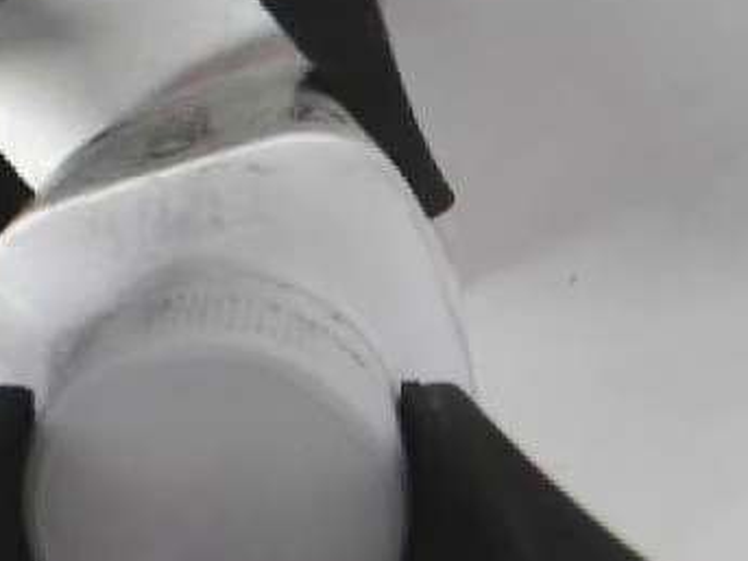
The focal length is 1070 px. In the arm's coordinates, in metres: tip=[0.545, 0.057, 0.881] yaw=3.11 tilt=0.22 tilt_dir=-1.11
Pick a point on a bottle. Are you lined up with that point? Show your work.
Bottle: pixel (216, 297)
Going straight down, the gripper lands at: (219, 466)
Error right in the picture ≈ 0.000 m
Error up in the picture ≈ 0.020 m
Picture right, in the arm's axes = (cos(yaw), sin(yaw)) = (cos(3.11), sin(3.11)) = (-1.000, 0.032)
Picture up, in the arm's axes = (-sin(yaw), cos(yaw)) = (-0.032, -1.000)
Move = error right × picture right + error up × picture up = 0.000 × (-1.000, 0.032) + 0.020 × (-0.032, -1.000) = (-0.001, -0.020) m
New position = tip + move = (0.545, 0.057) + (-0.001, -0.020) = (0.544, 0.037) m
Distance to move = √((-0.001)² + (-0.020)²) = 0.02002 m
Lined up (within 0.02 m)? 0.02002 ≥ 0.02, so no
